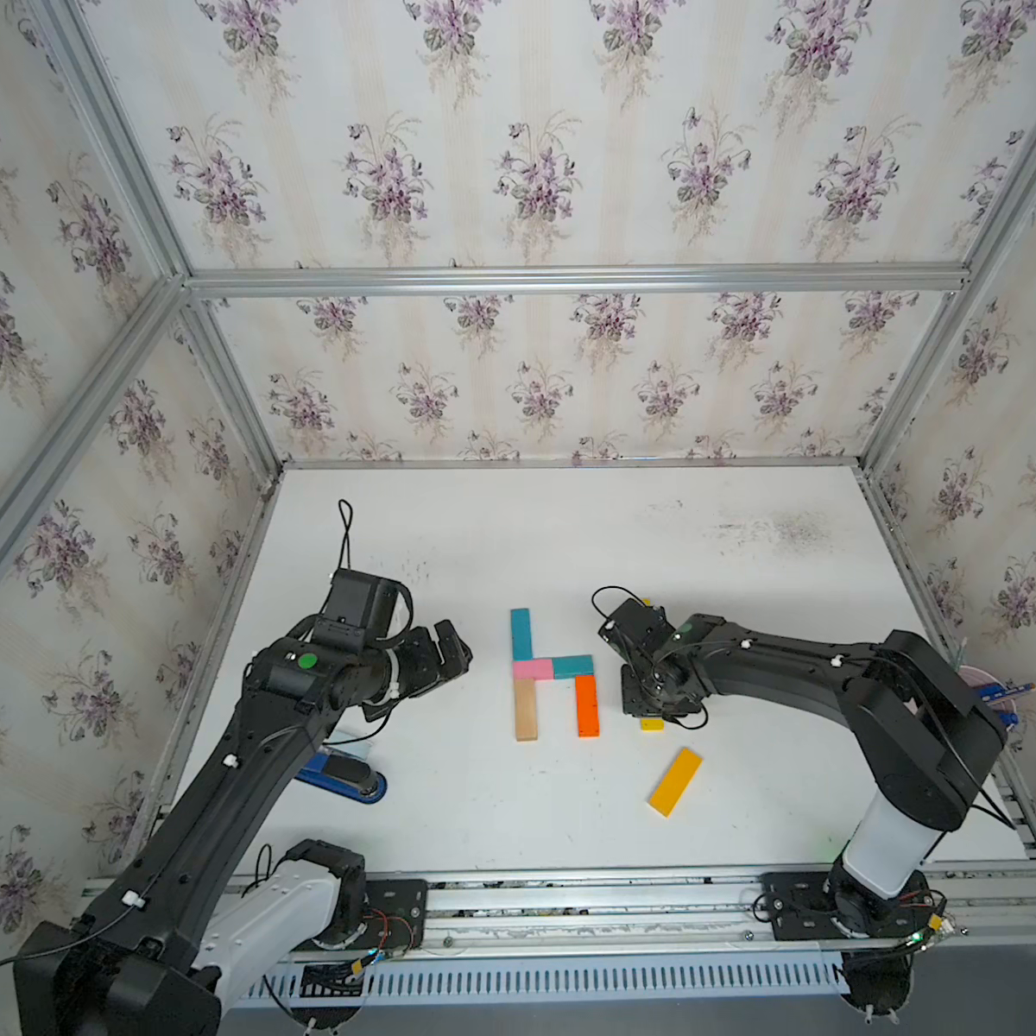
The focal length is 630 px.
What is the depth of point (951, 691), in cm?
49.4
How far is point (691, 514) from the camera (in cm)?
115.2
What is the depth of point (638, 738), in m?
0.888
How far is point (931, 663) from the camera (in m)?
0.500
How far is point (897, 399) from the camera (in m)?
1.154
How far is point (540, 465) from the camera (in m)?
1.246
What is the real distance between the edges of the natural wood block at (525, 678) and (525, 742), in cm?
9.1
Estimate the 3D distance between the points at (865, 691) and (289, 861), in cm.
57.4
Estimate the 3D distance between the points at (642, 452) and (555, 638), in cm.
45.8
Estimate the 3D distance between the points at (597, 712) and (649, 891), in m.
0.229
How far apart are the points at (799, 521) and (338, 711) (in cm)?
88.7
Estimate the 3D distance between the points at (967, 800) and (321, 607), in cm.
56.5
